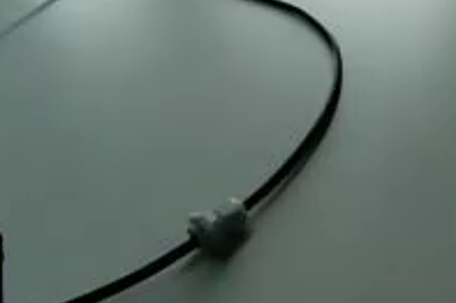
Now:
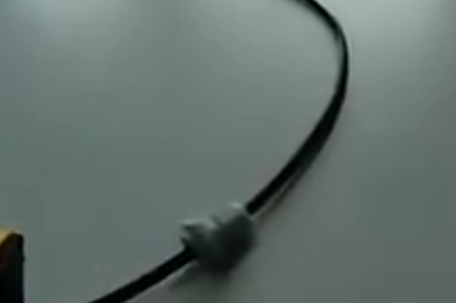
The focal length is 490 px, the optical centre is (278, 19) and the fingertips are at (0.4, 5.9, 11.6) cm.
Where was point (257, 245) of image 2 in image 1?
[253, 236]
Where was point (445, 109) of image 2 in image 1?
[432, 114]
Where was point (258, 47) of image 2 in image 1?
[263, 62]
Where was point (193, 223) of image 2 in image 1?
[197, 216]
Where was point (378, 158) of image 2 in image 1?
[375, 157]
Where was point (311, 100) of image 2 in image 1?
[307, 107]
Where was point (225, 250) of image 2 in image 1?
[225, 241]
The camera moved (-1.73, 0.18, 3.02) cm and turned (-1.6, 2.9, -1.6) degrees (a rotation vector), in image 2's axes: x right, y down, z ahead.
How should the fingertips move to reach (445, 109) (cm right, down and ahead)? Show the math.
Same point in image 1: (432, 114)
Lens distortion: large, but it mostly cancels out here
With the camera's turn undone = (432, 114) rotated by (1.6, -2.9, 1.6) degrees = (402, 102)
Disparity in x = 402 - 445 = -43 px
Pixels from centre = 402 - 278 = 124 px
Depth = (focal length * move right - pixels from centre * move ahead) / disparity = (490 * (-1.73) - 124 * 3.02) / (-43) = (-847.7 - 374.48) / (-43) = -1222.18 / (-43) = 28.4 cm
Right of the camera ~ 10.2 cm
Down from the camera ~ 5.6 cm
From the fingertips = (right, down, depth) - fingertips = (10.2, 5.6, 28.4) - (0.4, 5.9, 11.6) = (9.8, -0.3, 16.8) cm
Between the fingers? no
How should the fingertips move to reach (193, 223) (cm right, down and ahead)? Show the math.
Same point in image 1: (197, 216)
Lens distortion: large, but it mostly cancels out here
With the camera's turn undone = (197, 216) rotated by (1.6, -2.9, 1.6) degrees = (167, 199)
Disparity in x = 167 - 193 = -26 px
Pixels from centre = 167 - 278 = -111 px
Depth = (focal length * move right - pixels from centre * move ahead) / disparity = (490 * (-1.73) - (-111) * 3.02) / (-26) = (-847.7 - (-335.22)) / (-26) = -512.48 / (-26) = 19.7 cm
Right of the camera ~ -3.7 cm
Down from the camera ~ 8.8 cm
From the fingertips = (right, down, depth) - fingertips = (-3.7, 8.8, 19.7) - (0.4, 5.9, 11.6) = (-4.1, 2.9, 8.1) cm
Between the fingers? no
